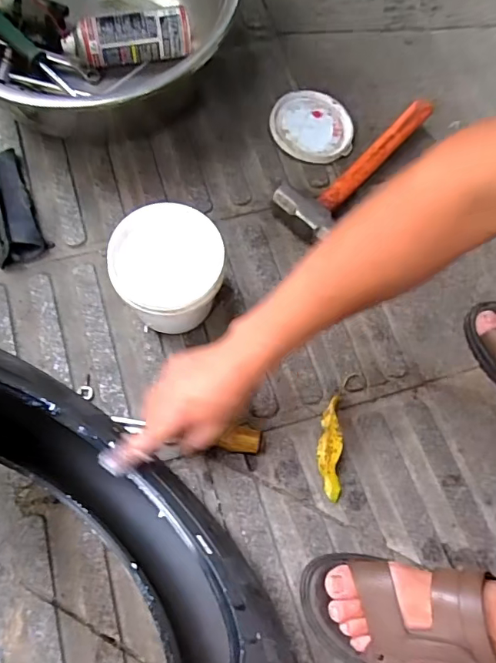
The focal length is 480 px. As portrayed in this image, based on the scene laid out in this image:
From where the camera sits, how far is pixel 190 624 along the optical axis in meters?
0.431

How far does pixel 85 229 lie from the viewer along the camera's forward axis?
64.8 cm

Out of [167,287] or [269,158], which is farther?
[269,158]

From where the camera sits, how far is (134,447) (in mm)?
456

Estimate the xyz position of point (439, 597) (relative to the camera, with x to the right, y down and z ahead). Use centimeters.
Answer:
(17.8, 24.9, 45.6)

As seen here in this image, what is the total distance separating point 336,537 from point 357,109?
2.087 feet

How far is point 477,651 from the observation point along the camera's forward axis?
43.5cm

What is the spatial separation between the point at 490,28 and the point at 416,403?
768mm

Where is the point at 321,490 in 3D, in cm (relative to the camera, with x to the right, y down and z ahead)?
(8.3, 18.5, 56.0)

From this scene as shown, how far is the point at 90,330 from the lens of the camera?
60.1 cm

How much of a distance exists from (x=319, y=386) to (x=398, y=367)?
0.358 feet

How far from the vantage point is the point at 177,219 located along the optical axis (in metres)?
0.533

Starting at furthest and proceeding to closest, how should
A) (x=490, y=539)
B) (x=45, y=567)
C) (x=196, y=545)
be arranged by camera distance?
1. (x=490, y=539)
2. (x=45, y=567)
3. (x=196, y=545)

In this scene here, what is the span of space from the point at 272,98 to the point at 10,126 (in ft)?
1.282

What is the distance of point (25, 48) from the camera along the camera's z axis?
0.671 metres

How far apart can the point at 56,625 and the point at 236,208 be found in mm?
557

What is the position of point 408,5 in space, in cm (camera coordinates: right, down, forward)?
(28.5, -58.6, 89.5)

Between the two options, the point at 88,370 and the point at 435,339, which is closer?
the point at 88,370

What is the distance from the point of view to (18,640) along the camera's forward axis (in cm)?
46.7

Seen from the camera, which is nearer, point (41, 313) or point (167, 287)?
point (167, 287)

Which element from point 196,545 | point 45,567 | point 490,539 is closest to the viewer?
point 196,545

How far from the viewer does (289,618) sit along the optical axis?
494 millimetres

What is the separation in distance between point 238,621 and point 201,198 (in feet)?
1.721
